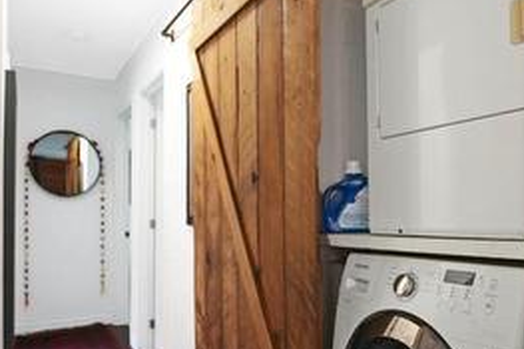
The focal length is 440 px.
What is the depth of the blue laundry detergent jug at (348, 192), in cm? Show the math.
Opposite edges: (347, 161), (349, 232)
Real size ≈ 23.2 cm
Size in the image = √((349 − 347)² + (232 − 161)²) = 71 px
Distance from the camera = focal length × real size ÷ size in the image = 440 × 23.2 ÷ 71 = 143.8 cm
